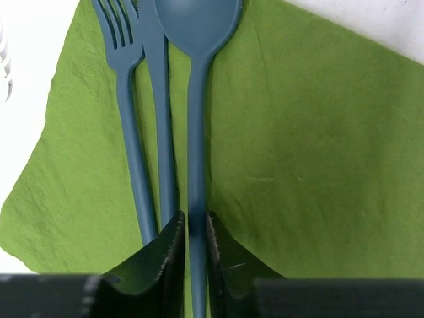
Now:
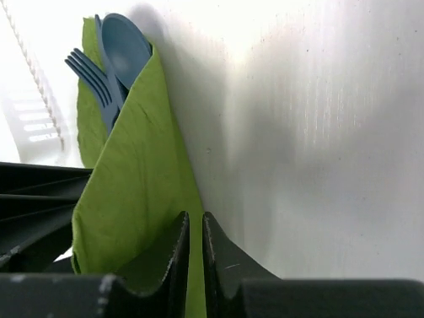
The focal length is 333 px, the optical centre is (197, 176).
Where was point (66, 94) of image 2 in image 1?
[39, 21]
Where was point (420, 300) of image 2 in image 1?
on the gripper
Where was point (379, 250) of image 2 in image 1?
out of view
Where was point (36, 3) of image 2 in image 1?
out of view
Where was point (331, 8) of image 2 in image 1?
out of view
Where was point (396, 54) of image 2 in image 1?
out of view
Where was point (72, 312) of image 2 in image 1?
on the gripper
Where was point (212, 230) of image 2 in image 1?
on the gripper
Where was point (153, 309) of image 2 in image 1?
on the gripper
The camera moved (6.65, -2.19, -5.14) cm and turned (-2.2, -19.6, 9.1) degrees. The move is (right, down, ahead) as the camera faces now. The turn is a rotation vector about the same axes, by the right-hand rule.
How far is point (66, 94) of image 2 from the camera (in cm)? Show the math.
Same point in image 1: (39, 21)
Lens distortion: small
Without the rotation = (39, 21) rotated by (2.2, 19.6, -9.1) degrees = (141, 38)
Parallax in x = 141 - 66 = 75 px
Pixels from centre = 141 - 197 = -56 px
Depth = (focal length * move right - pixels from centre * move ahead) / parallax = (333 * 6.65 - (-56) * (-5.14)) / 75 = (2214.45 - 287.84) / 75 = 1926.61 / 75 = 25.7 cm
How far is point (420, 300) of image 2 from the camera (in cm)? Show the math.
Same point in image 1: it moves with the camera, so can't triangulate
Estimated depth: about 3.3 cm
